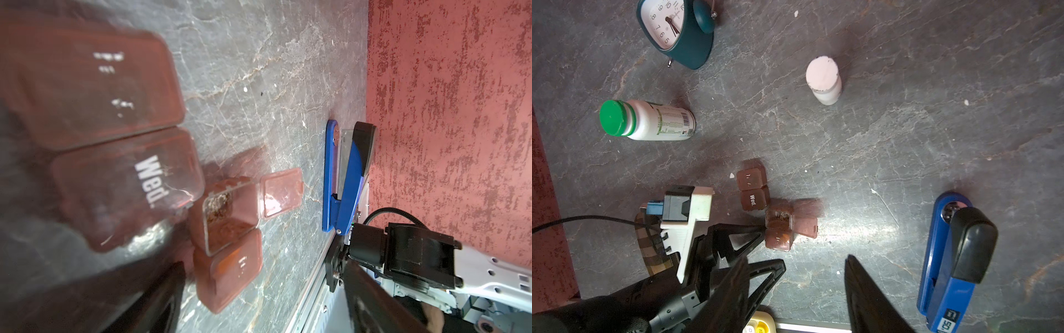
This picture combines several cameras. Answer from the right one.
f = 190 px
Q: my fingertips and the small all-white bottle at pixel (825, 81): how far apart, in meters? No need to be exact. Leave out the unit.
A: 0.16
